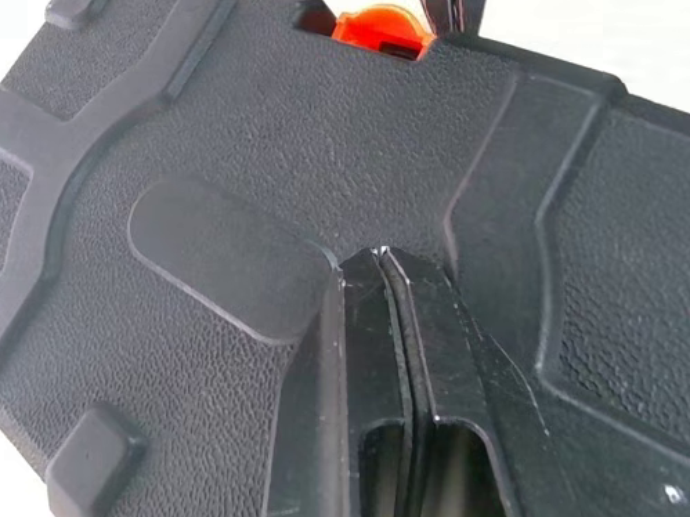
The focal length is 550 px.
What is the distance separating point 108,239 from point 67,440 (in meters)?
0.048

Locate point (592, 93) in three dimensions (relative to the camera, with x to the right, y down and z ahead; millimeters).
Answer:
(49, -33, 107)

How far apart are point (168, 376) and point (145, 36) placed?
102 millimetres

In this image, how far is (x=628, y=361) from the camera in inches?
3.60

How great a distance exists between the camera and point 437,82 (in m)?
0.119

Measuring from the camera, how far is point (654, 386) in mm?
89

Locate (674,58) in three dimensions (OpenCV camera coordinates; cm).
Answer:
(9.1, -5.5, 14.8)

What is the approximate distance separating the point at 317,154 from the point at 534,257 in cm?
5.3

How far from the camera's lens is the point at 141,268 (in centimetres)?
13.0

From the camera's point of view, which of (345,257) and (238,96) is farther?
(238,96)

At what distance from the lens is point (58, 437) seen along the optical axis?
0.405 ft

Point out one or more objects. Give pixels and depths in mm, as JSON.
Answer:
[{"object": "latch", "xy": [379, 26], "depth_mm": 128}]

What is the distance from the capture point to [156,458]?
0.377 ft

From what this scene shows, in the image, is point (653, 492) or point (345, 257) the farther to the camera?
point (345, 257)

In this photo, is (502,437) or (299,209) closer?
(502,437)

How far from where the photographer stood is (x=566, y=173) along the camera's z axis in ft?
0.338

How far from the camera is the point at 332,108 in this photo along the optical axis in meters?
0.126

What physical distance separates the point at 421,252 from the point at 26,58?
0.156 meters
